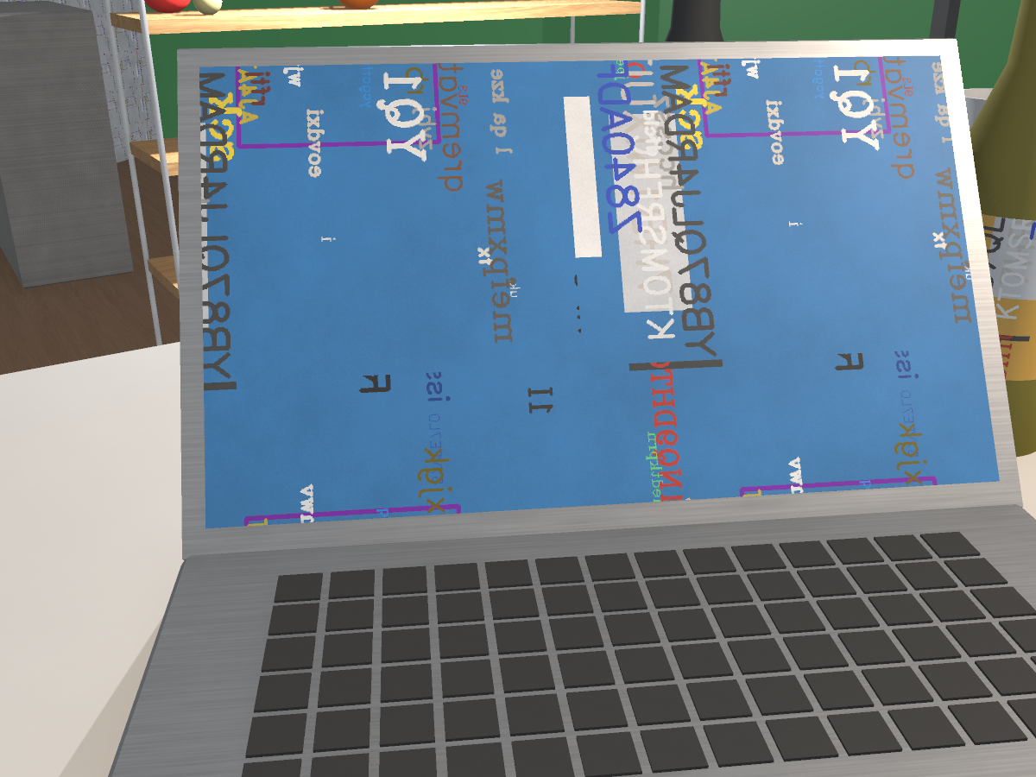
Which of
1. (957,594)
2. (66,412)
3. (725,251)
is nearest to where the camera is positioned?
(957,594)

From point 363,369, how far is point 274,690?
137 mm

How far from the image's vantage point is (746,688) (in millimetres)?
319

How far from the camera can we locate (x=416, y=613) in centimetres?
35.4

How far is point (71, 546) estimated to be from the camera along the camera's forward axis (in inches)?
16.47

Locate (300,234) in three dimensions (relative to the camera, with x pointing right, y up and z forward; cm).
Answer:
(-8.8, 6.2, 41.4)

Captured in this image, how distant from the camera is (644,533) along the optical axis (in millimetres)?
403

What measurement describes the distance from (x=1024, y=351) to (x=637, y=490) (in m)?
0.200

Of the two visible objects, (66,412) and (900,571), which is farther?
(66,412)

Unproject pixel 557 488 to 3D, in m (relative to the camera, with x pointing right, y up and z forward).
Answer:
(0.016, -0.040, 0.407)

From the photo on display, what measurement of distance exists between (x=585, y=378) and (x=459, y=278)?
0.066 metres

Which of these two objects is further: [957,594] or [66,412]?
[66,412]

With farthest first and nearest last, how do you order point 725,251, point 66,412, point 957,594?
point 66,412 → point 725,251 → point 957,594

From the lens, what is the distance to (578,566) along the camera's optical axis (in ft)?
1.247

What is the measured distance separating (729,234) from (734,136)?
44 mm

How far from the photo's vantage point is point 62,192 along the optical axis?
2.797 metres

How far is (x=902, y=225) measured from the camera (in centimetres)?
43.9

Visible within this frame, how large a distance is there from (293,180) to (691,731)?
262 millimetres

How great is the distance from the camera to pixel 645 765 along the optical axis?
289 mm

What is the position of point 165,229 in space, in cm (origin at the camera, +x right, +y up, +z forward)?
(-118.4, 53.5, 343.1)

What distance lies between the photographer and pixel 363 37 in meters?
4.417

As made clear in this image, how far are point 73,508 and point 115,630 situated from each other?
10.1 centimetres
